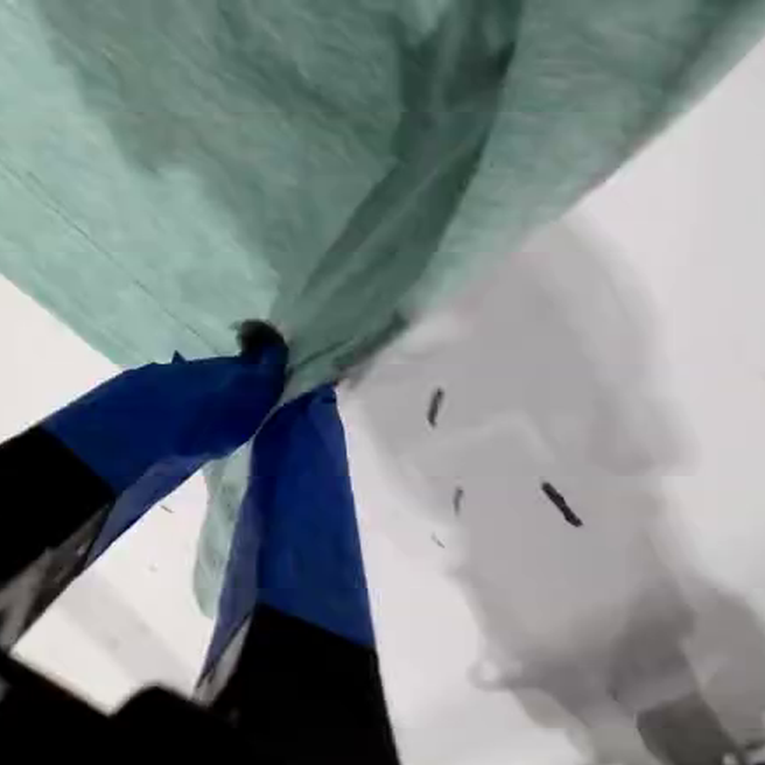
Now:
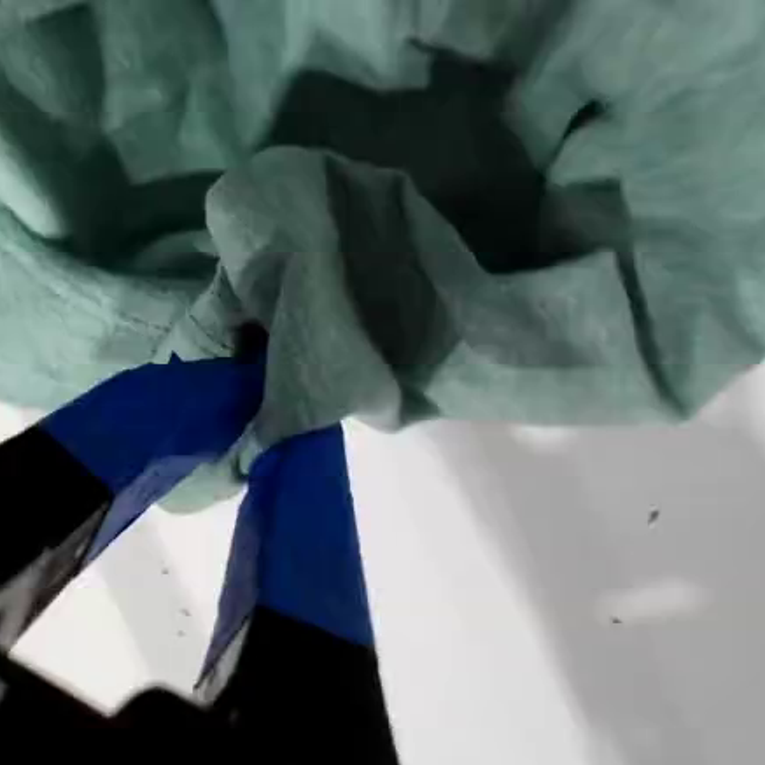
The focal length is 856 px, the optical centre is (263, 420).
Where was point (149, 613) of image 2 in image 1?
out of view
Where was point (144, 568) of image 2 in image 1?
out of view
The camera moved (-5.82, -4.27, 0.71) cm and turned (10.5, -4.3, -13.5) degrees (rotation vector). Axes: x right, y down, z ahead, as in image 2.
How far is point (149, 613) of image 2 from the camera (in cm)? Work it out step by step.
Same point in image 1: out of view, so can't triangulate
Depth by eye ≈ 26.8 cm
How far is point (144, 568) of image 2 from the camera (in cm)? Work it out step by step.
Same point in image 1: out of view, so can't triangulate
Depth by eye ≈ 25.9 cm
